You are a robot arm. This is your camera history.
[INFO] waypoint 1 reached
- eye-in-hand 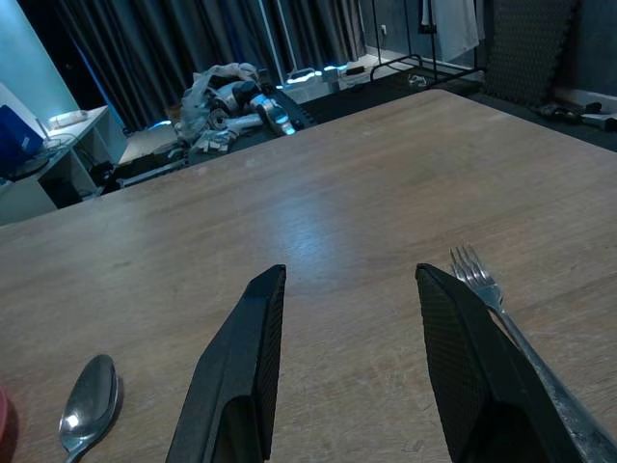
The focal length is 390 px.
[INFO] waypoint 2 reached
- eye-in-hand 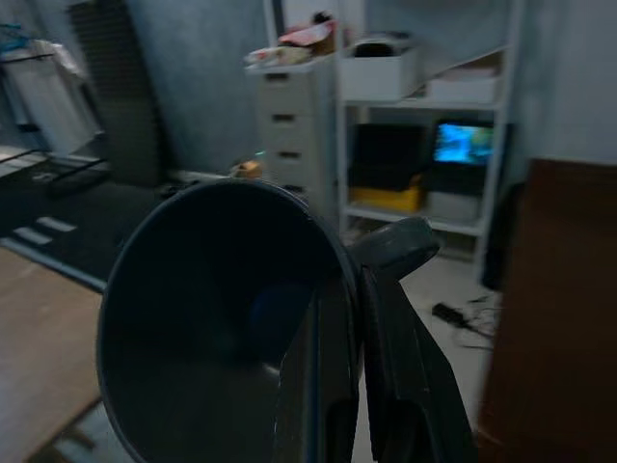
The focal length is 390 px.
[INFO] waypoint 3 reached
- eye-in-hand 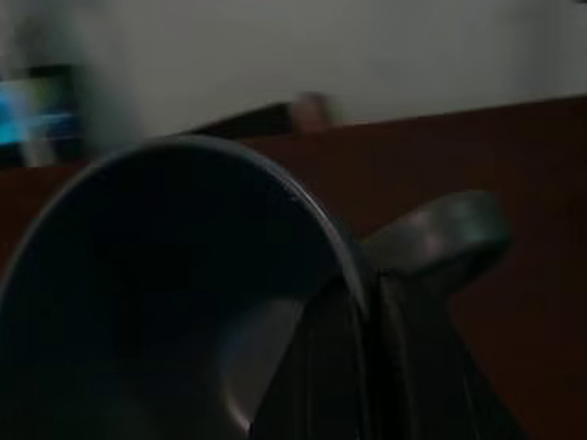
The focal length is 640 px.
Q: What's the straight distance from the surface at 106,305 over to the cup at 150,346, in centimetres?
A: 1.7
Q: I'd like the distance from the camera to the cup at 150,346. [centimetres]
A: 15.8
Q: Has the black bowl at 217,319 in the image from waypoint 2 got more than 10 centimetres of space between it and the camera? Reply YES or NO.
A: YES
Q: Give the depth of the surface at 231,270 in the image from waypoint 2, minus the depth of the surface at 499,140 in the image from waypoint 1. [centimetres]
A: -31.7
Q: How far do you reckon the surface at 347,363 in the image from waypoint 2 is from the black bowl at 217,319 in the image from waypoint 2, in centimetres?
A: 8.9
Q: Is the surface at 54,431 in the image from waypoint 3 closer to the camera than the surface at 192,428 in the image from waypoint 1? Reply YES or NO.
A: NO
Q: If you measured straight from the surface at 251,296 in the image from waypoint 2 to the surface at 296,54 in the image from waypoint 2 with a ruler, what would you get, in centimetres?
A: 123.2
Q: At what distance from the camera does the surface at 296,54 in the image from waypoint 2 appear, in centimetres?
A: 124.5
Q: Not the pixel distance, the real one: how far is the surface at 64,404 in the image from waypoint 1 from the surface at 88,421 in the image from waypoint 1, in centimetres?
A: 5.2
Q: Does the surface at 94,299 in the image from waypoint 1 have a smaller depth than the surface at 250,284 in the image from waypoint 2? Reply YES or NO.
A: NO
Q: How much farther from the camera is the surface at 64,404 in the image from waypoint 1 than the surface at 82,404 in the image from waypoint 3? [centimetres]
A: 14.7
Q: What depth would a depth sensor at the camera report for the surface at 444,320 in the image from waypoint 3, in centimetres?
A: 8.6
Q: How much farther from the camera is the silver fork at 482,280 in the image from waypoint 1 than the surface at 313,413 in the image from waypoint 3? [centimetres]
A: 21.7
